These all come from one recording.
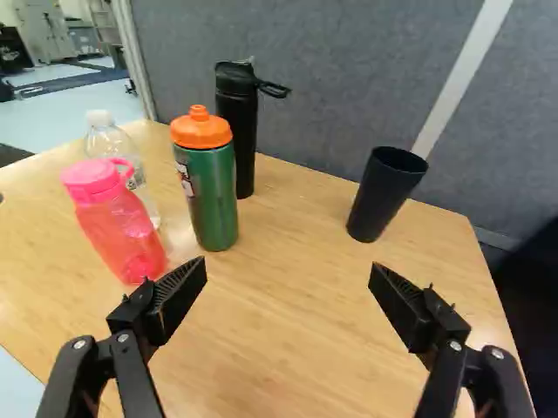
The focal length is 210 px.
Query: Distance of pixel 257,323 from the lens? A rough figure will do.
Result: 0.28 m
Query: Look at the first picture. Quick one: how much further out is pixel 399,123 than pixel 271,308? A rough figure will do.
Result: 0.19 m
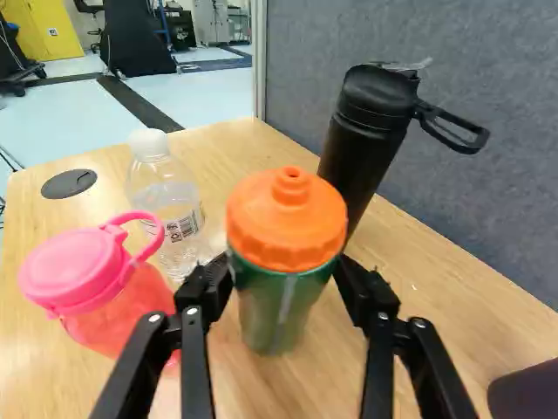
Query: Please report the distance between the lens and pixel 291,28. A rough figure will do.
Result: 0.47 m
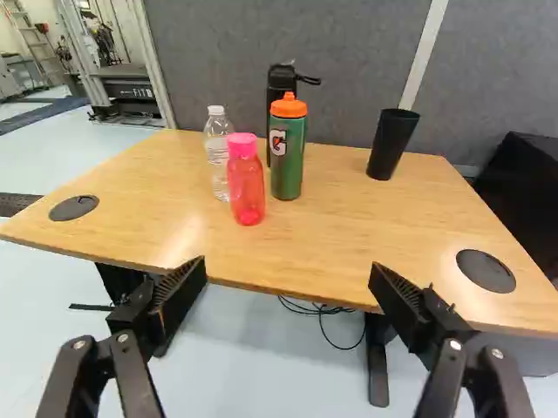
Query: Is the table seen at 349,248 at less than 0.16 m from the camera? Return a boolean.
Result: False
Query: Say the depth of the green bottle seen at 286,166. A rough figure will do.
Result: 0.43 m
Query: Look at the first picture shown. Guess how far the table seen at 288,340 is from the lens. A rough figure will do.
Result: 0.27 m
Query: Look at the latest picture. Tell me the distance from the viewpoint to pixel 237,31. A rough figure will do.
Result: 0.62 m
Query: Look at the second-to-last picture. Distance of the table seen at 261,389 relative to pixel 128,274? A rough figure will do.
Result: 0.18 m
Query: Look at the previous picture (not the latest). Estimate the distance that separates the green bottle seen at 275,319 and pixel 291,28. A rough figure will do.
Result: 0.60 m
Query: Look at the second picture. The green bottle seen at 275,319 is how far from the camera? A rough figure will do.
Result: 0.15 m
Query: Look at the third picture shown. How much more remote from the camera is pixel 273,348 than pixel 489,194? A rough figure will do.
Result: 0.14 m
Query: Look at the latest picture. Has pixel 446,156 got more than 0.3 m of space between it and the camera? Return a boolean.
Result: True
